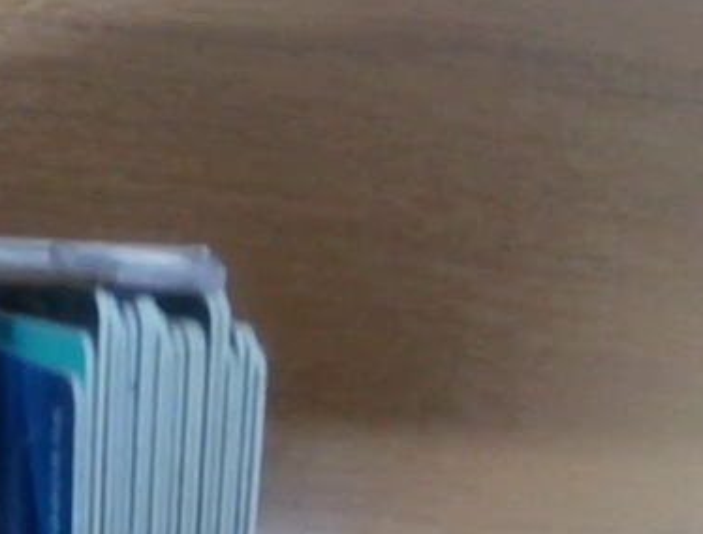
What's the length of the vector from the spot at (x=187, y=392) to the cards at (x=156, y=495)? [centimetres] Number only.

1.1

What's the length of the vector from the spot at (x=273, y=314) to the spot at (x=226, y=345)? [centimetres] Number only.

7.8

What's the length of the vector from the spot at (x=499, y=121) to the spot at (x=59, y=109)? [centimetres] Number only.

9.0

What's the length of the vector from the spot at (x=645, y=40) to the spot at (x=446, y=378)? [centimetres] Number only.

9.1

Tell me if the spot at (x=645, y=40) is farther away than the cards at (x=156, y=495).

yes

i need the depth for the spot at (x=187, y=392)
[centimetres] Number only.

7.5

